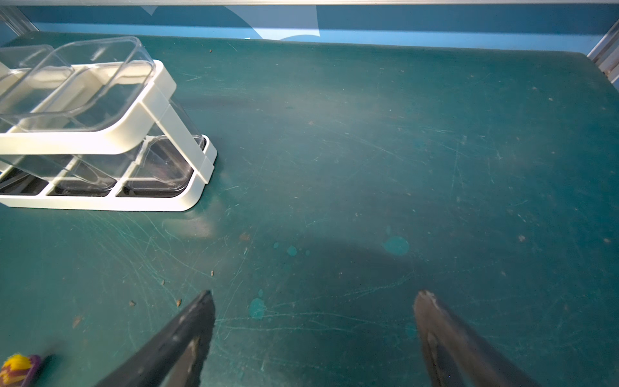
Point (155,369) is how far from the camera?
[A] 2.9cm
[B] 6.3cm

[B]

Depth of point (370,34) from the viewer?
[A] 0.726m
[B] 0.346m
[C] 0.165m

[B]

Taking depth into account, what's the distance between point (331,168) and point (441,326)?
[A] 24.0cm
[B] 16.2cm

[B]

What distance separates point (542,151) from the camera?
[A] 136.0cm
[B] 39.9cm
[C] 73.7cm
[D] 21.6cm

[D]

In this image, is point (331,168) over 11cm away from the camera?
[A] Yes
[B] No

[A]

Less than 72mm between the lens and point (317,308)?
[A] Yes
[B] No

[B]

